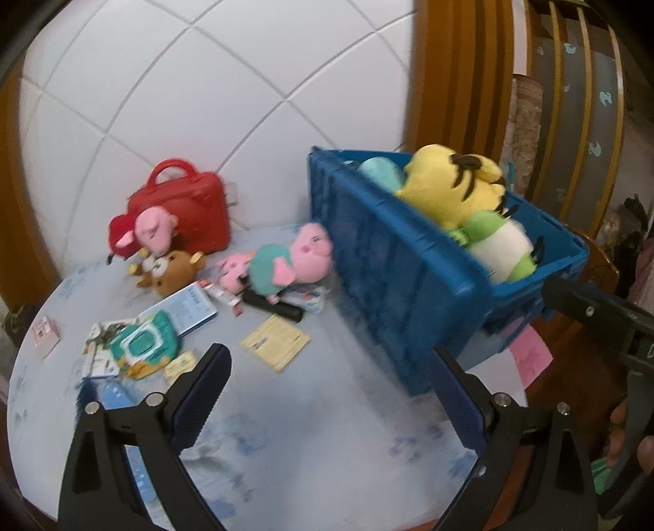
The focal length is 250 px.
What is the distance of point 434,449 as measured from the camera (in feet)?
1.03

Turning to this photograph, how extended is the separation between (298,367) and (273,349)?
5.9cm

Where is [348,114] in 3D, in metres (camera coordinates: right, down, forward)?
(0.076, -0.539, 0.714)

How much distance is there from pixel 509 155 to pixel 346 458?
4.295 feet

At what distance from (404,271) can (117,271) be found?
0.85 meters

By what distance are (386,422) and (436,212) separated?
35.3 cm

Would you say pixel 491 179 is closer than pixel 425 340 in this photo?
No

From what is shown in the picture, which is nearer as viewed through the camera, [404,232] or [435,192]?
[404,232]

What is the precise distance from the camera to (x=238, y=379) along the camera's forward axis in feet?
1.35

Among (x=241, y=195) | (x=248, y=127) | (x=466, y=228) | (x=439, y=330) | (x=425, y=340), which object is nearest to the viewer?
(x=439, y=330)

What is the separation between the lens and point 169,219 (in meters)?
0.49

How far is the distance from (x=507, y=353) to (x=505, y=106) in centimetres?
97.3

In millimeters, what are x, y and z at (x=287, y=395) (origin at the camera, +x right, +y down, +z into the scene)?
(-65, 206, 397)

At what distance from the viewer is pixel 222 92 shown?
0.55 metres

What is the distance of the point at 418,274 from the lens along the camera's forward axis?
0.25m

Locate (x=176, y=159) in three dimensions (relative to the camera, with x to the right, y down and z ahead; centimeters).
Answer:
(-40.6, -31.7, 54.4)

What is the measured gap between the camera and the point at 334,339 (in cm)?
49.8

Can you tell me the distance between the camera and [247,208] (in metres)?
0.81

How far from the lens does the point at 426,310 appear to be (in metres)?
0.25

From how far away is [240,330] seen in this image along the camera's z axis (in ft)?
1.65

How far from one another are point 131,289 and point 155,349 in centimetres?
29.4

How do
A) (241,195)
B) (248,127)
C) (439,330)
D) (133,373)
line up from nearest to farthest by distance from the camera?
(439,330) < (133,373) < (248,127) < (241,195)

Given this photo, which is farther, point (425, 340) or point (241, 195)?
point (241, 195)
